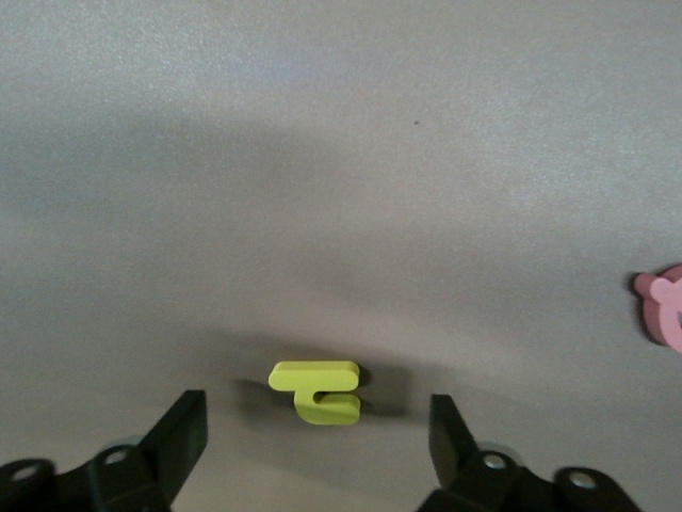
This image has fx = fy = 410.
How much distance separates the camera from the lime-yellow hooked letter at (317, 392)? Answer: Approximately 157 mm.
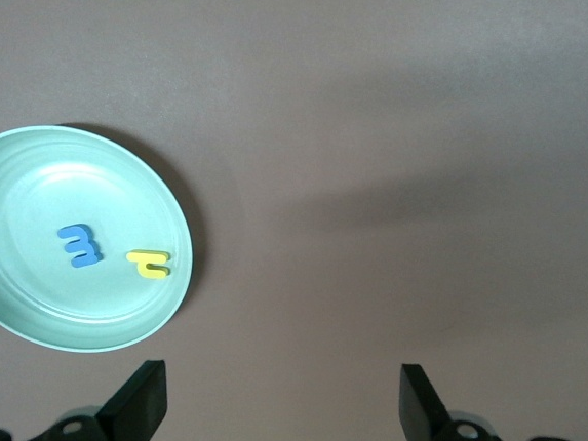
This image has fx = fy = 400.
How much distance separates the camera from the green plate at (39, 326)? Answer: Approximately 364 mm.
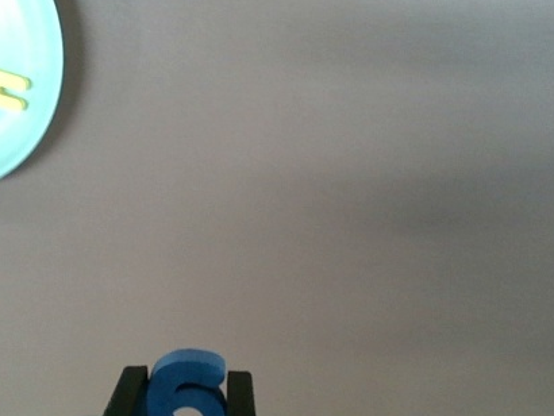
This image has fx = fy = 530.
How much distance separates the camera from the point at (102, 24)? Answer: Approximately 325 mm.
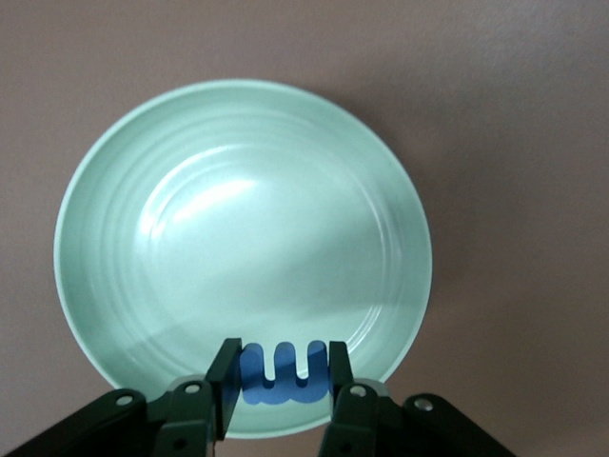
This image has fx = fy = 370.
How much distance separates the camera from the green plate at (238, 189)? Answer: Approximately 208 mm.
